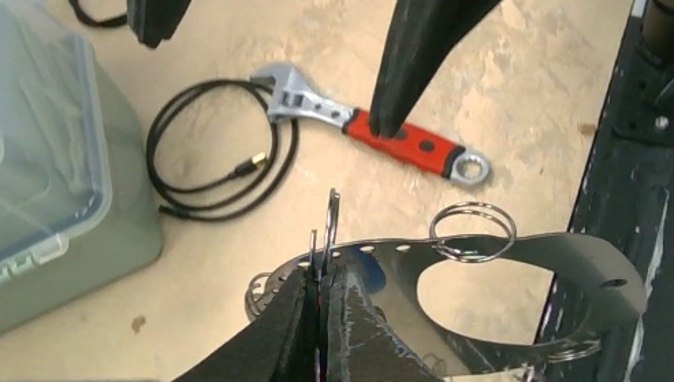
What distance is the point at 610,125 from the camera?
476 millimetres

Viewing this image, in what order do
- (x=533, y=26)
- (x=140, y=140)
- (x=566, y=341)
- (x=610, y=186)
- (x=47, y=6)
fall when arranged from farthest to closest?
(x=47, y=6) > (x=140, y=140) > (x=533, y=26) > (x=610, y=186) > (x=566, y=341)

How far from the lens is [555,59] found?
0.52 metres

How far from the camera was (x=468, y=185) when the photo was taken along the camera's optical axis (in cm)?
49.1

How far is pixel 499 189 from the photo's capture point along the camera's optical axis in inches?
19.02

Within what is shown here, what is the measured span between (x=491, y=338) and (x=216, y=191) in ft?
0.93

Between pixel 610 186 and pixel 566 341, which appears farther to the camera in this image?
pixel 610 186

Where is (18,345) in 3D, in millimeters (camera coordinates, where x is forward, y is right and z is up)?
(549, -290, -140)

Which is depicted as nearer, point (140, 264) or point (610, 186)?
point (610, 186)

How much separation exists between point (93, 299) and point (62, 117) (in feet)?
0.59

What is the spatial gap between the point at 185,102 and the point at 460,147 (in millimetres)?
298

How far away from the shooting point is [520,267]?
45.0 cm

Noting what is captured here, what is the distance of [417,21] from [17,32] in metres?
0.44

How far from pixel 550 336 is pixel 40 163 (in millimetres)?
379

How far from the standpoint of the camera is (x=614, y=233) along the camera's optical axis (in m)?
0.44

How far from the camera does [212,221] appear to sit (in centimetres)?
54.8

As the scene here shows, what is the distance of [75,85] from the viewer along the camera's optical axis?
0.50m

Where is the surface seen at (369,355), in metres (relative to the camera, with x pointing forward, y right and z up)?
(0.089, 0.005, -0.025)

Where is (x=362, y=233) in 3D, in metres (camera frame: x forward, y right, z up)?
(0.501, 0.022, -0.035)

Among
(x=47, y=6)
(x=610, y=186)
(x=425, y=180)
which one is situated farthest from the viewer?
(x=47, y=6)

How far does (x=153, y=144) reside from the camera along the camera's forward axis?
60.8 centimetres

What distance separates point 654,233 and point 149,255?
414 millimetres

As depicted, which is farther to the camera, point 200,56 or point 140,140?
point 200,56
